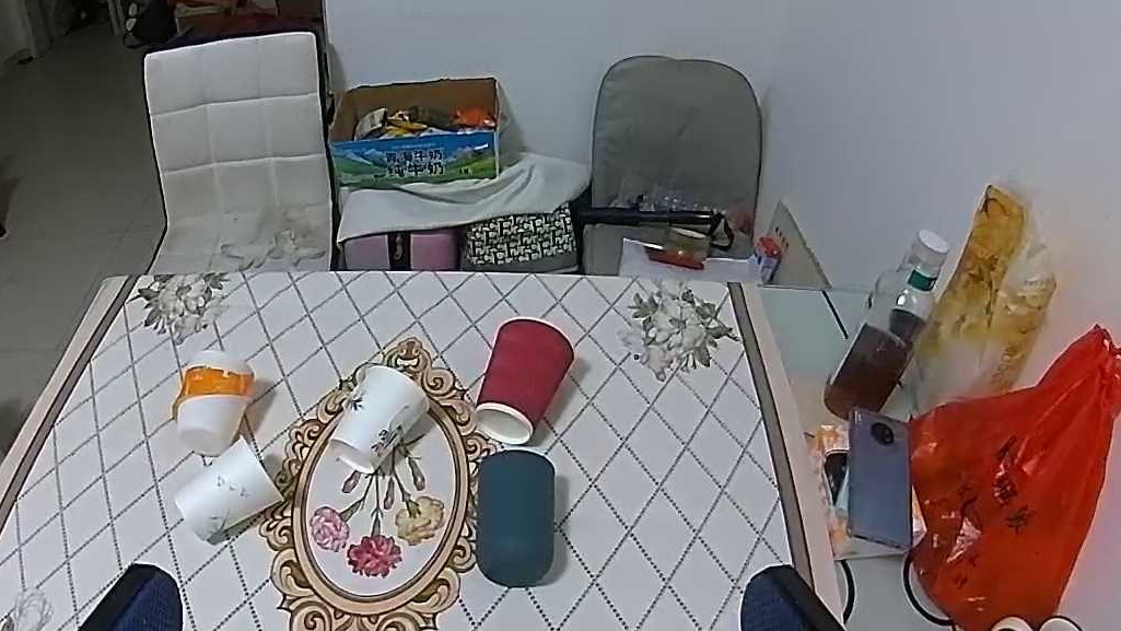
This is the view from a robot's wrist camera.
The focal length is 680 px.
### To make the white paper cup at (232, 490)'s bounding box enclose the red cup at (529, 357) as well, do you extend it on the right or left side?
Right.

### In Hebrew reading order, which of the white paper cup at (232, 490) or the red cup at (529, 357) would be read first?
The red cup.

